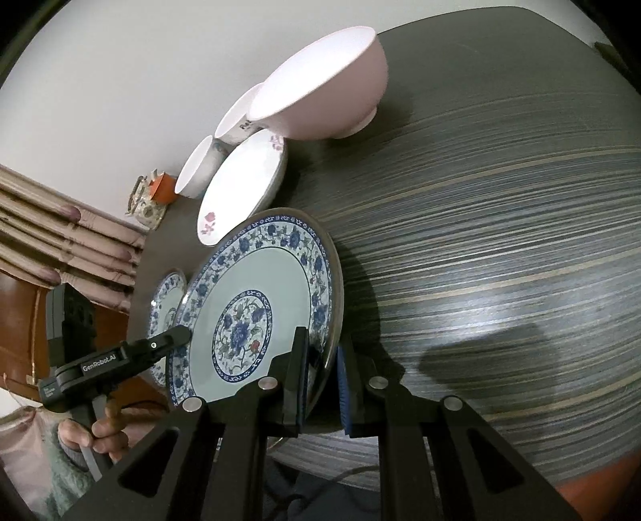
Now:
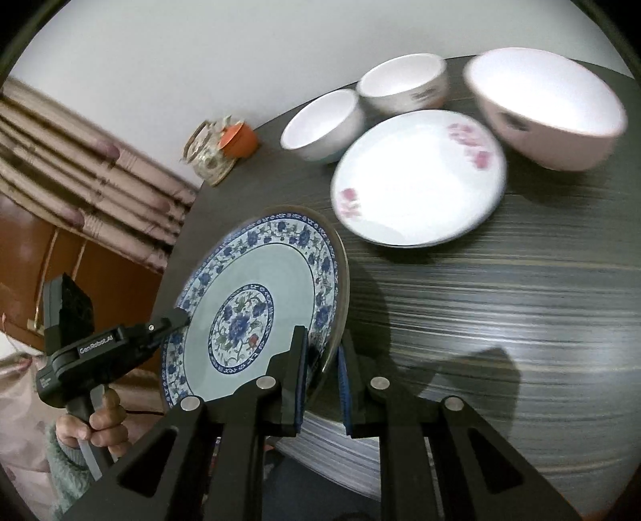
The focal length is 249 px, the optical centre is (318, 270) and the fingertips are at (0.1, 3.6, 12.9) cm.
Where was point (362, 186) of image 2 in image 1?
[218, 208]
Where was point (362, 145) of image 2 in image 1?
[217, 177]
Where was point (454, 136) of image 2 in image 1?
[274, 146]
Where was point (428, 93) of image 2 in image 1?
[249, 122]
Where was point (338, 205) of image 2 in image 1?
[202, 226]
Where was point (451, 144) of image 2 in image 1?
[274, 152]
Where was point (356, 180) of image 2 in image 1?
[214, 204]
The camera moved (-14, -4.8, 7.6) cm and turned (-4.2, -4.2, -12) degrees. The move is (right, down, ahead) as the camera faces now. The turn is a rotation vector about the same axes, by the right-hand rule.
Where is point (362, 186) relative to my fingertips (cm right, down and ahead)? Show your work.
In image 1: (218, 208)
Lens distortion: too large to triangulate
Depth by eye ~ 24.8 cm
Right of the camera ~ 4.6 cm
Down from the camera ~ -8.8 cm
Offset = (right, down, depth) - fingertips = (4.6, -8.8, 24.8) - (0.1, 3.6, 12.9) = (4.5, -12.4, 11.9) cm
Would the fingertips close on that exact spot? no
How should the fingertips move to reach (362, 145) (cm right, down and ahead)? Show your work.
In image 1: (217, 177)
Lens distortion: too large to triangulate
Depth by eye ~ 25.0 cm
Right of the camera ~ 4.9 cm
Down from the camera ~ -13.9 cm
Offset = (right, down, depth) - fingertips = (4.9, -13.9, 25.0) - (0.1, 3.6, 12.9) = (4.8, -17.5, 12.1) cm
Would the fingertips close on that exact spot? no
